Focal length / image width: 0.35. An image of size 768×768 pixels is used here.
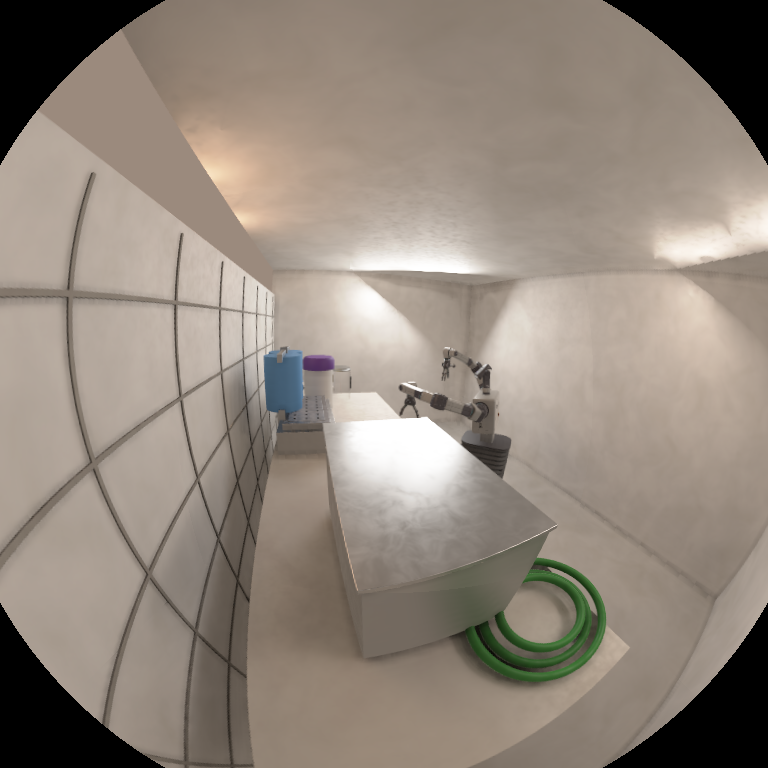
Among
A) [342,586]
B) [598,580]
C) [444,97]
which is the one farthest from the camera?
[598,580]

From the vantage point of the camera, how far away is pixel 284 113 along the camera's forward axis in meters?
0.58

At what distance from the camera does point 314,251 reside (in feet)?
9.05

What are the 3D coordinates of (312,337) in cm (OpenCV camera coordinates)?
(-112.8, -73.3, 405.7)

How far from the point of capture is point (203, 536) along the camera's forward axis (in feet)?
3.01

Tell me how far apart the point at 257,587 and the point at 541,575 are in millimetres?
1113

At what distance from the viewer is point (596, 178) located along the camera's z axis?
710mm

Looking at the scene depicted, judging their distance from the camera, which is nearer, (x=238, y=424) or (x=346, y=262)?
(x=238, y=424)

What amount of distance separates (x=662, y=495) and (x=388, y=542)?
2820 millimetres

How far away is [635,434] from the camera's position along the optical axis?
5.782 ft

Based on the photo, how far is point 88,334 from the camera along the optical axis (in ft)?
1.14

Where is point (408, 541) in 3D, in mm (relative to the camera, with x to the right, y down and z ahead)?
(54, 347, 515)

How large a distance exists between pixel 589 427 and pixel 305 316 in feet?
13.72

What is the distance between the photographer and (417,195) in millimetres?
1368

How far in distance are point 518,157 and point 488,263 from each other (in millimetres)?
2199

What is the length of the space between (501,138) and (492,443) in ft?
6.58

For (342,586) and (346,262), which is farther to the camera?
(346,262)

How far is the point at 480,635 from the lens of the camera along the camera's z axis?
22.56 inches

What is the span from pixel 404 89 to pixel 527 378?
3595 mm

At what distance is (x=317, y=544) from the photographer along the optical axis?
1.03 meters

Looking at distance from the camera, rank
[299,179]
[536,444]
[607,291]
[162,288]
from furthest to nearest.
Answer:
[536,444], [607,291], [299,179], [162,288]

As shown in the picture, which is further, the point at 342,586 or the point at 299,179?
the point at 299,179

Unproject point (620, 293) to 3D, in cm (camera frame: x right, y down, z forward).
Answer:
(242.8, -92.9, 185.7)
